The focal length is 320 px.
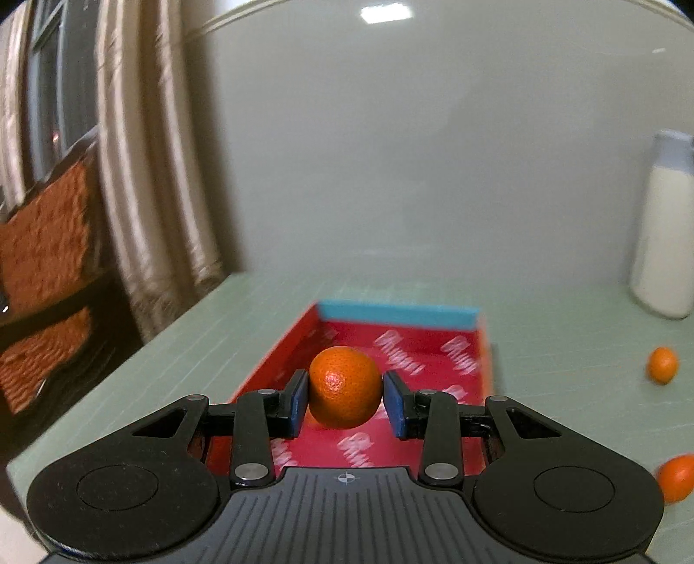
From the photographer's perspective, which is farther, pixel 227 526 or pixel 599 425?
pixel 599 425

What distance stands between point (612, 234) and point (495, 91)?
28.8 centimetres

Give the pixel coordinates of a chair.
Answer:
[48, 260]

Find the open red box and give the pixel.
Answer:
(473, 373)

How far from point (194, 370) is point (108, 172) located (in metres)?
0.437

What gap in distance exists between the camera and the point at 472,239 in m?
0.475

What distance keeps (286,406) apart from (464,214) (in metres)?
0.445

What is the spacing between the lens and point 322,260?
1.916ft

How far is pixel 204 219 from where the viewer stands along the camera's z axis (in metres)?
0.567

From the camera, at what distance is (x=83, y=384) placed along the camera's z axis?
514 mm

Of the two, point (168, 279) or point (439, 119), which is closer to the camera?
point (439, 119)

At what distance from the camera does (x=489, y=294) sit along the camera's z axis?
0.419 m

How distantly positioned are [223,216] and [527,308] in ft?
1.879

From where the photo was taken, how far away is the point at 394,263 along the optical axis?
1.766ft

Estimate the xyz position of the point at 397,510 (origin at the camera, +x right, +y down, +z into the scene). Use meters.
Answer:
(0.009, 0.038, 0.049)

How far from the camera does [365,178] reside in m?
0.493

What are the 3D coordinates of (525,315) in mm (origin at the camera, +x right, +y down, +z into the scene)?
(225, 20, 363)

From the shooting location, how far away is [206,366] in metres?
0.337

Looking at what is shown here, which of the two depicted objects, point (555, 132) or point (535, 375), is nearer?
point (535, 375)

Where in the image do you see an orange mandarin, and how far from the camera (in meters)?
(345, 384), 0.130 meters
